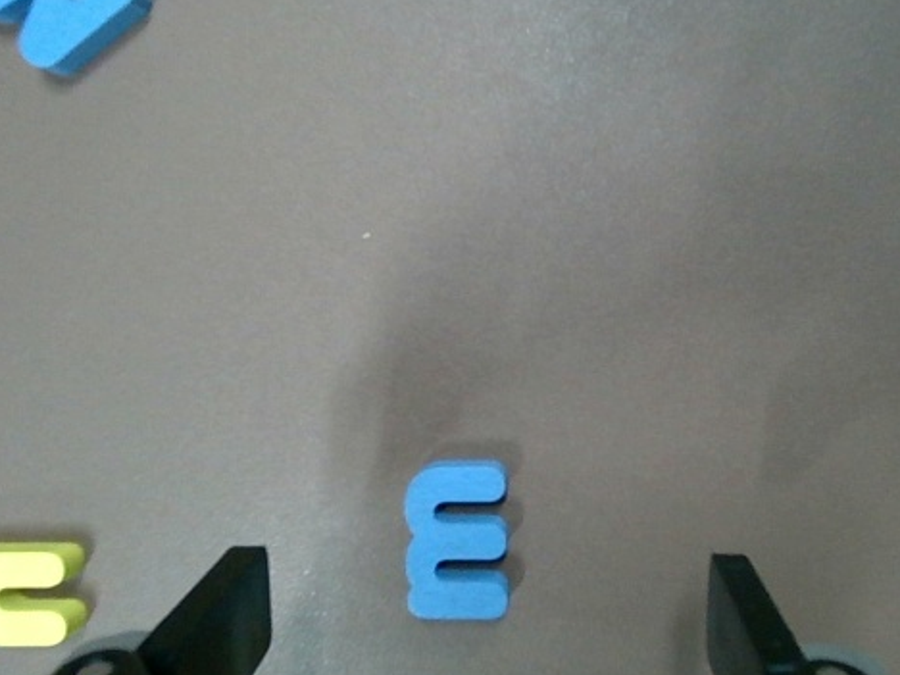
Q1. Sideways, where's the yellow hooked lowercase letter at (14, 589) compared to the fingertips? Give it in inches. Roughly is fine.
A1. left by 5 in

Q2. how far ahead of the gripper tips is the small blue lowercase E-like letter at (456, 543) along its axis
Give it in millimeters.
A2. about 11 mm

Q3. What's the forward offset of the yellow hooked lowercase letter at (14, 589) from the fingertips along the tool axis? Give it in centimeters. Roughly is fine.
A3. about 2 cm

